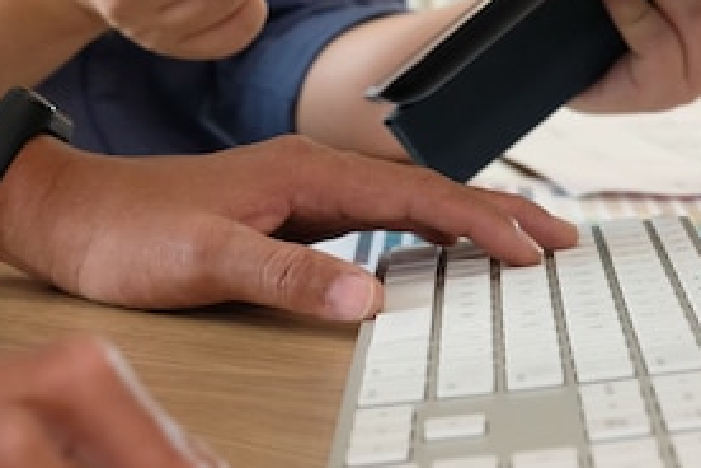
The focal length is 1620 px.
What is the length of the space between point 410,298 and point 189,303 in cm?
9

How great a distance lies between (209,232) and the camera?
64cm

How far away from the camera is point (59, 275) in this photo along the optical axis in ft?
2.19

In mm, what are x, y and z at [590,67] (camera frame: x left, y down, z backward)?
(-126, -87, -853)

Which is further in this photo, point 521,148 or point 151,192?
point 521,148

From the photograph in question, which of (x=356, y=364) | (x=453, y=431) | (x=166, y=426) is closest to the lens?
(x=166, y=426)

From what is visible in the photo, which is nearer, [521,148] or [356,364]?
[356,364]

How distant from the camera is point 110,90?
3.65 ft

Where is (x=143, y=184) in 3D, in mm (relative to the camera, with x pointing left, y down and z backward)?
(87, -21, -677)

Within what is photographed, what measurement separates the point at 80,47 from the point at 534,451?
2.14 feet

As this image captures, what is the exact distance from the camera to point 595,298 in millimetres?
580

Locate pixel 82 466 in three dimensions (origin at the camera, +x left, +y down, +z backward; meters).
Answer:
(0.06, 0.05, -0.36)

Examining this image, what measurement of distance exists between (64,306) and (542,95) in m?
0.27

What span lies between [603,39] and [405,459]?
1.54 ft

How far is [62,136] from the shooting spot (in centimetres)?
70

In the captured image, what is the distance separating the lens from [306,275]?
62 cm

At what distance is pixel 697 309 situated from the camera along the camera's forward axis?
1.79 ft

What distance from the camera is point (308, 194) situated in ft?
2.28

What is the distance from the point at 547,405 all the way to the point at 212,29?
1.68ft

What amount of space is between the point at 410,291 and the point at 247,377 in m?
0.10

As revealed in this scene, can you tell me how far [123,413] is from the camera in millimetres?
350

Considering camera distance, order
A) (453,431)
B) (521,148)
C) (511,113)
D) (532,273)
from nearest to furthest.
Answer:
(453,431) < (532,273) < (511,113) < (521,148)

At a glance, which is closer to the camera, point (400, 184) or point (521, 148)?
point (400, 184)
